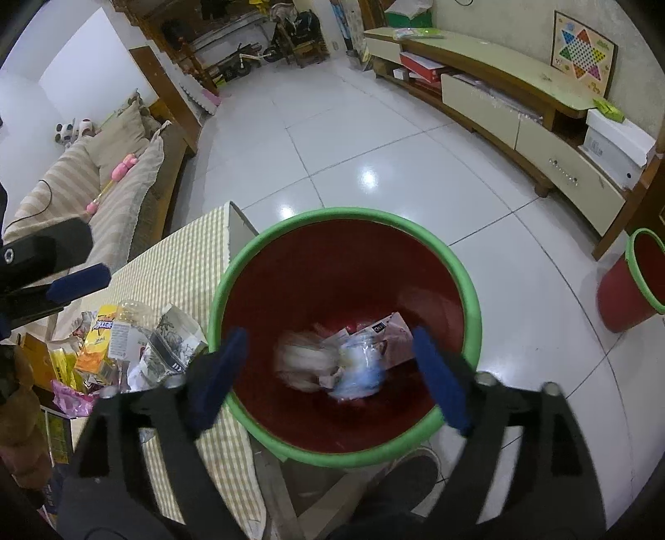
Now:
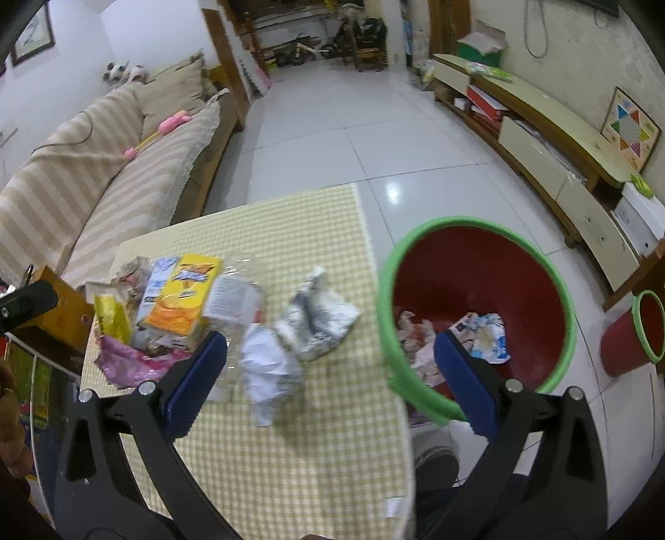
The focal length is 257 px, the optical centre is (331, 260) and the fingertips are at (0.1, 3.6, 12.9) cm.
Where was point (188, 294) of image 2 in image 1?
[100, 340]
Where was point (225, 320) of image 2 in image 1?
[118, 358]
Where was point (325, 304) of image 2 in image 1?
[182, 336]
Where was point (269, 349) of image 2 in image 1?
[138, 382]
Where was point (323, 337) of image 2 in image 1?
[177, 367]
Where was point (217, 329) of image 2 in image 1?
[116, 366]
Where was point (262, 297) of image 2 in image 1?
[144, 335]
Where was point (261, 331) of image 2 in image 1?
[134, 366]
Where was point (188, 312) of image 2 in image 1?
[99, 355]
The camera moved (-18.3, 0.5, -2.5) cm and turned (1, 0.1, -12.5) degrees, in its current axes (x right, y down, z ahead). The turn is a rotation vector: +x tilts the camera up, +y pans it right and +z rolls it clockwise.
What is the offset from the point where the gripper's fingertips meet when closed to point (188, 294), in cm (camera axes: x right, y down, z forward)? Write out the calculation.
Match in image 1: (100, 340)
Lens distortion: too large to triangulate
Estimated depth ≈ 26.1 cm
Right of the camera ≈ -16.5 cm
Down from the camera ≈ 3.9 cm
From the fingertips = (right, down, depth) - fingertips = (-16.5, 3.9, 26.1) - (0.1, 3.6, 12.9) = (-16.6, 0.3, 13.2) cm
Would the fingertips close on that exact spot? no
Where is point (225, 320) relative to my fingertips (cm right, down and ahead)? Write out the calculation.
Match in image 1: (118, 358)
Lens distortion: too large to triangulate
Estimated depth ≈ 24.5 cm
Right of the camera ≈ -11.0 cm
Down from the camera ≈ 6.2 cm
From the fingertips = (right, down, depth) - fingertips = (-11.0, 6.2, 24.5) - (0.1, 3.6, 12.9) = (-11.1, 2.6, 11.6) cm
Would the fingertips close on that exact spot? no
